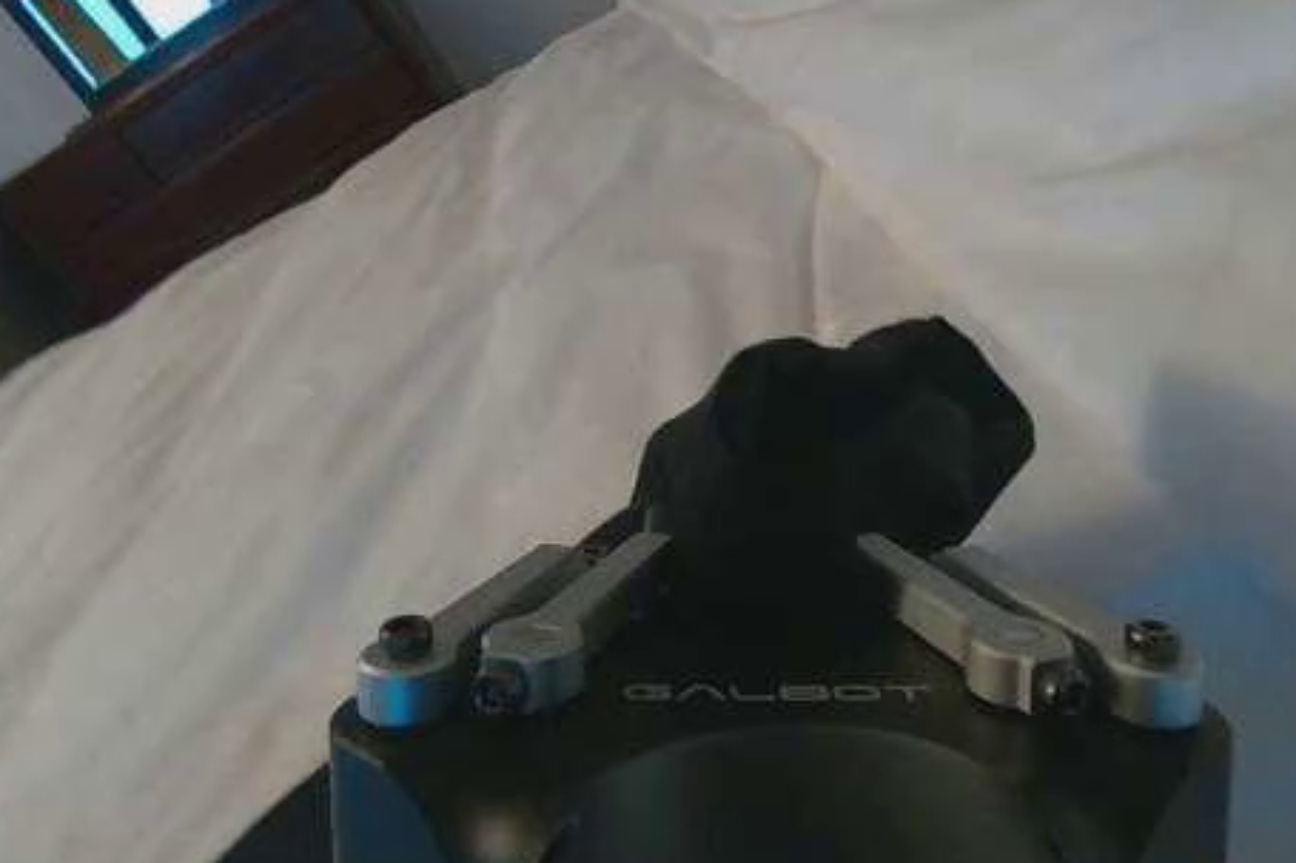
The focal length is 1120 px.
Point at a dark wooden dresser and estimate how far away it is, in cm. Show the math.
Location: (257, 115)
Endpoints: (28, 249), (409, 20)
Size in the image = √((409 − 28)² + (249 − 20)²) = 445 px
True size ≈ 116.5 cm
Depth = focal length × true size / size in the image = 1120 × 116.5 / 445 = 293.2 cm
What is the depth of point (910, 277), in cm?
48.7
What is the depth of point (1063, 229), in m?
0.368
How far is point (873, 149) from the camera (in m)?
0.549
